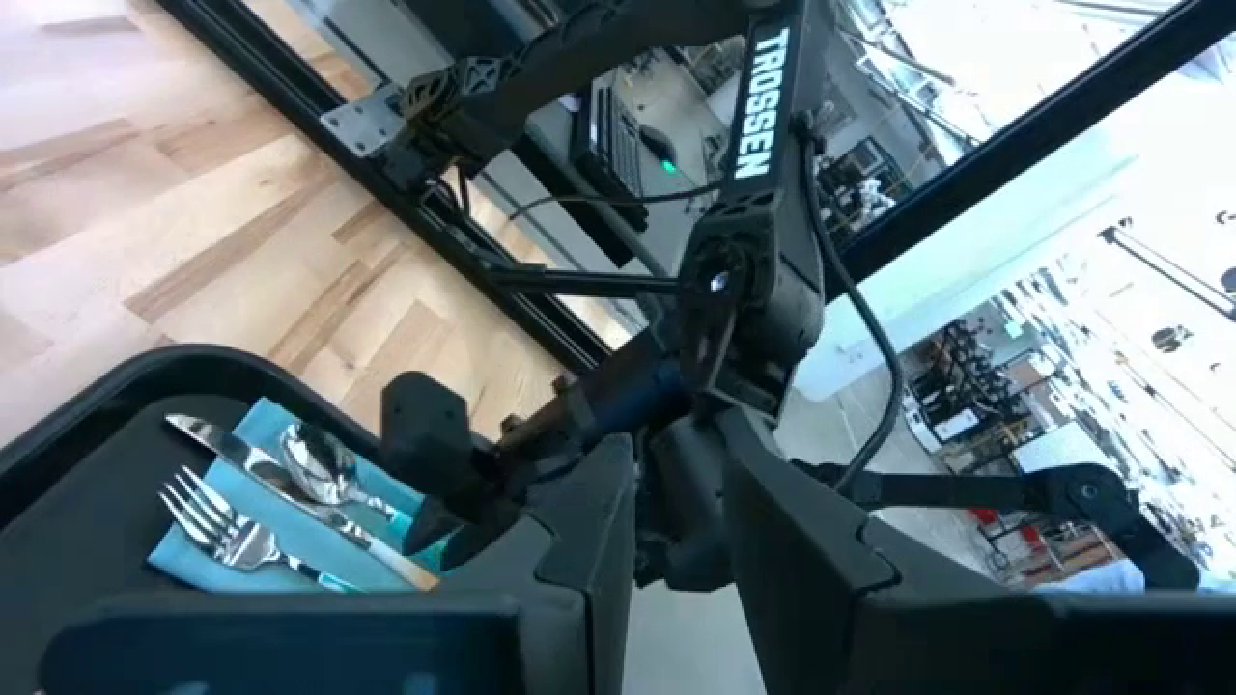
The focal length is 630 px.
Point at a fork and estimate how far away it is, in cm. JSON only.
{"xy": [234, 539], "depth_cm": 33.1}
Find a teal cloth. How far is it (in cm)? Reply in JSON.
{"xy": [311, 541], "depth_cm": 36.1}
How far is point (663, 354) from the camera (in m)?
0.312
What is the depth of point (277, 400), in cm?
39.6
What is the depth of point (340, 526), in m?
0.380
